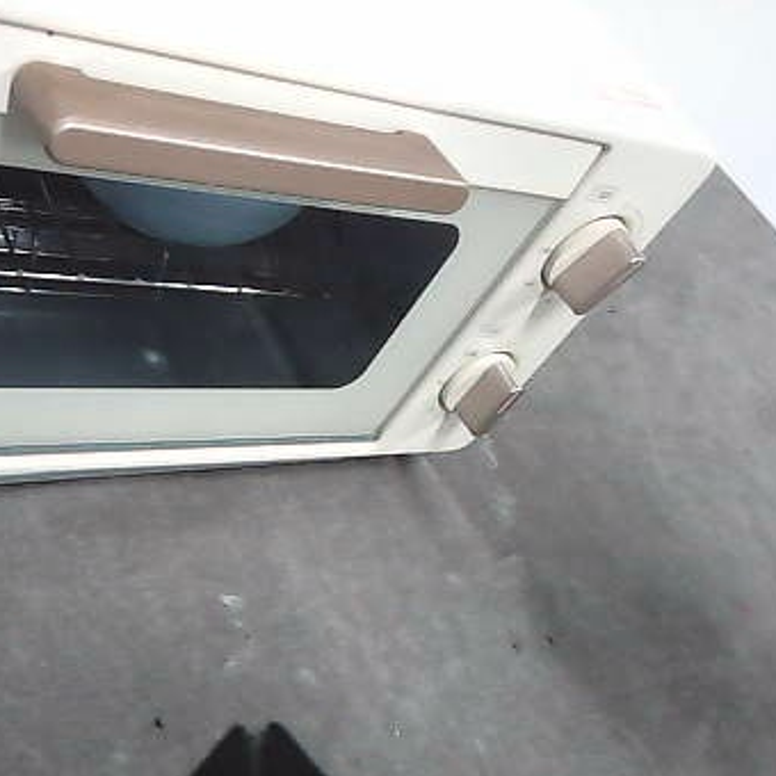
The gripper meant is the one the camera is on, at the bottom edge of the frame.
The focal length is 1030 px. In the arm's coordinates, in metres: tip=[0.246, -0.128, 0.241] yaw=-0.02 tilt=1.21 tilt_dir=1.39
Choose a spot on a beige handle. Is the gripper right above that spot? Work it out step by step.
Beige handle: at (97, 124)
Spot straight below the gripper: below the picture
Error right in the picture ≈ -0.037 m
Error up in the picture ≈ 0.168 m
Picture right, in the arm's axes = (cos(yaw), sin(yaw)) = (cos(-0.02), sin(-0.02)) = (1.000, -0.020)
Picture up, in the arm's axes = (-sin(yaw), cos(yaw)) = (0.020, 1.000)
Move = error right · picture right + error up · picture up = -0.037 · (1.000, -0.020) + 0.168 · (0.020, 1.000) = (-0.034, 0.169) m
New position = tip + move = (0.246, -0.128) + (-0.034, 0.169) = (0.212, 0.041) m
Distance to move = √((-0.034)² + 0.169²) = 0.172 m
Lined up (within 0.02 m)? 0.172 ≥ 0.02, so no
